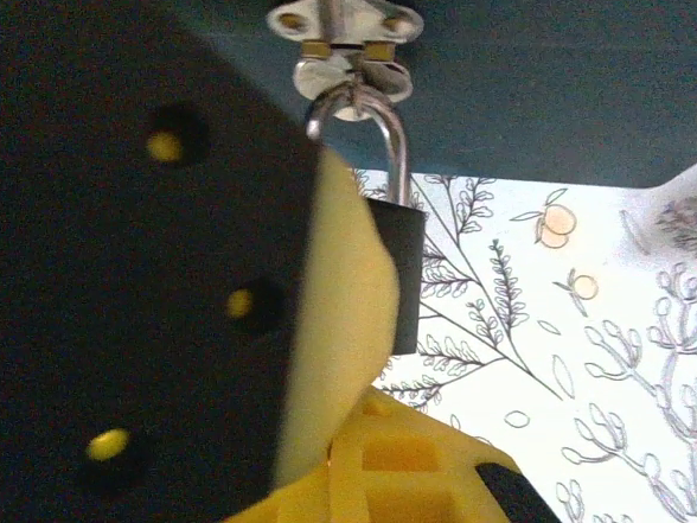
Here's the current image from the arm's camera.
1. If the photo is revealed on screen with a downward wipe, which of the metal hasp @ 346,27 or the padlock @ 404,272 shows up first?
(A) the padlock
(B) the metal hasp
B
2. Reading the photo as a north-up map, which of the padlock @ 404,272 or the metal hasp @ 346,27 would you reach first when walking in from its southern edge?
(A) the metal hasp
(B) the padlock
B
